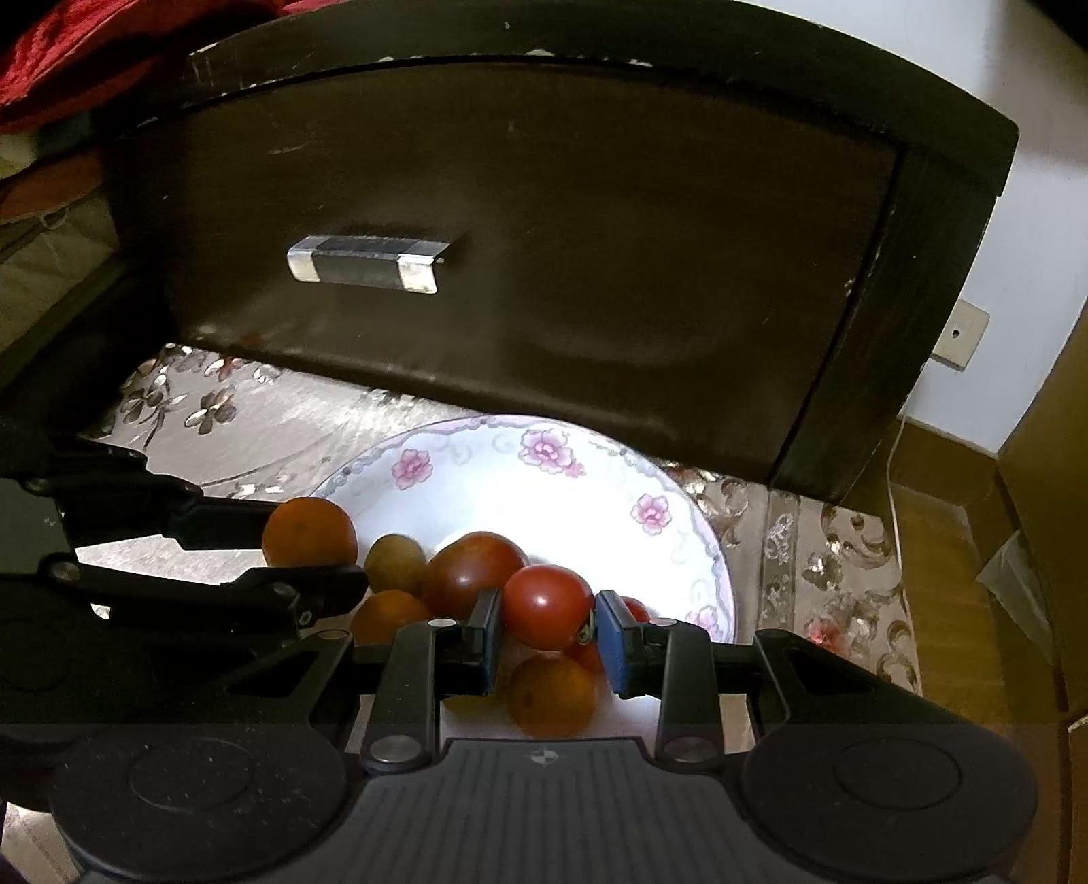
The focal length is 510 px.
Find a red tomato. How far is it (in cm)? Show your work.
Location: (545, 600)
Endpoints: (503, 591), (585, 622)
Apparent span = √((585 − 503)² + (622 − 591)²) = 88 px
Actual span ≈ 2.5 cm
Depth = focal length × actual span / apparent span = 510 × 2.5 / 88 = 14.5 cm
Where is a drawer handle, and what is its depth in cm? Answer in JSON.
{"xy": [379, 262], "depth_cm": 21.3}
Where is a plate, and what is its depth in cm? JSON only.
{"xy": [572, 495], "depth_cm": 23.4}
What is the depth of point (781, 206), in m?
0.159
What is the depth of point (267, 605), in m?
0.108
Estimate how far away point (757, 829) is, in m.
0.039
